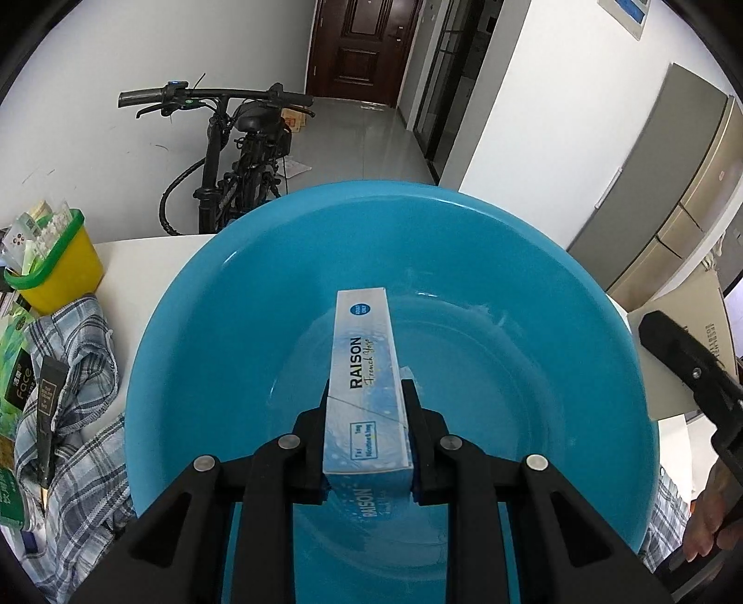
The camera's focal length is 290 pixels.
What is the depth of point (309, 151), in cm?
191.4
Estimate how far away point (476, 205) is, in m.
0.224
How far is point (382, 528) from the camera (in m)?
0.153
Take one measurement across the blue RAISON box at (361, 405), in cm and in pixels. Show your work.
Physical size ≈ 2.2 cm
Edges: (326, 410), (403, 400)
Size in pixels = sqrt((403 - 326)^2 + (410 - 400)^2) = 78 px
